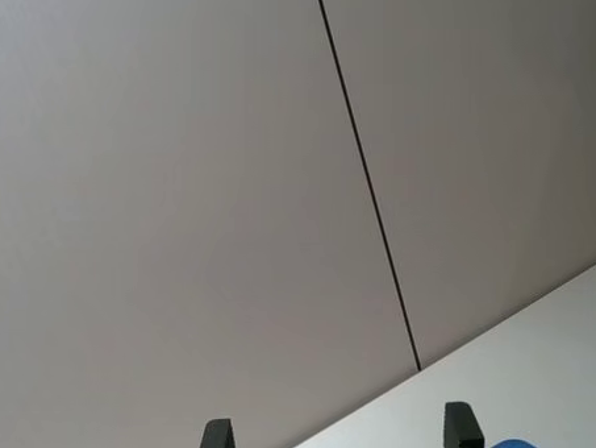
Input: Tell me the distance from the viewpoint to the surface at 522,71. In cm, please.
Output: 61.3 centimeters
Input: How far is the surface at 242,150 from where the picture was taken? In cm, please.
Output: 48.9 centimeters
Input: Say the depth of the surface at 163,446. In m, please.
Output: 0.475 meters
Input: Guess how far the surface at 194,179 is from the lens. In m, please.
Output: 0.472 meters
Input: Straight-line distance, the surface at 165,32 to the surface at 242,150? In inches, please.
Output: 4.7 inches
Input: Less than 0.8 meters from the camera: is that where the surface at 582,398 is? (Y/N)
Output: Y
